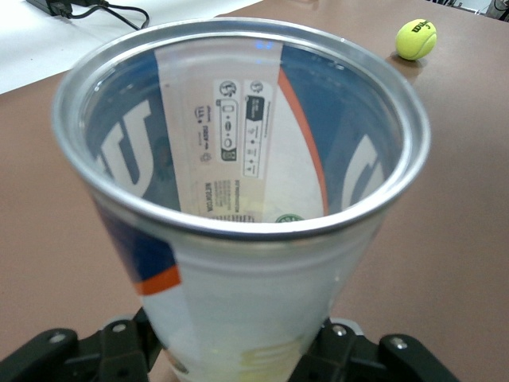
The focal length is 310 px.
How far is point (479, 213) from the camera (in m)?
0.33
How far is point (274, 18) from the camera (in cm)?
68.4
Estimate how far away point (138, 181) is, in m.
0.11
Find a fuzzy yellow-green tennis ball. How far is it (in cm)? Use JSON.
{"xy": [416, 39], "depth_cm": 55.4}
